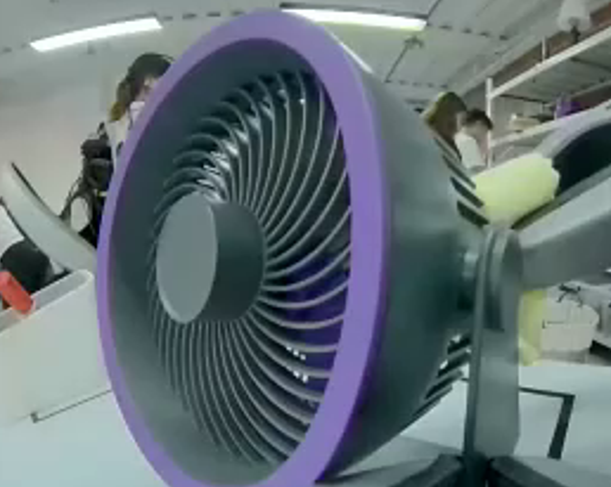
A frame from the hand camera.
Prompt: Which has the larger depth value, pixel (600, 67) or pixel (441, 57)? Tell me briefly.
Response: It would be pixel (441, 57).

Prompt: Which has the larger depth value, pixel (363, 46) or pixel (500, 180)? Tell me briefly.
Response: It would be pixel (363, 46).

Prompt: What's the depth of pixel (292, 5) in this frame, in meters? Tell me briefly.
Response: Roughly 2.85 meters.

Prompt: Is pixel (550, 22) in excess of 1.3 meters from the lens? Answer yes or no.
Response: yes

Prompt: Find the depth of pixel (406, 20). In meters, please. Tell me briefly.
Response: About 2.82 meters from the camera.

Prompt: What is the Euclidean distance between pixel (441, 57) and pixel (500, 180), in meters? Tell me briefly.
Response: Best guess: 5.06 meters.

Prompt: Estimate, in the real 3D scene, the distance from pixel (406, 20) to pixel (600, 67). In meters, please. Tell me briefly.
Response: Straight line: 1.71 meters.

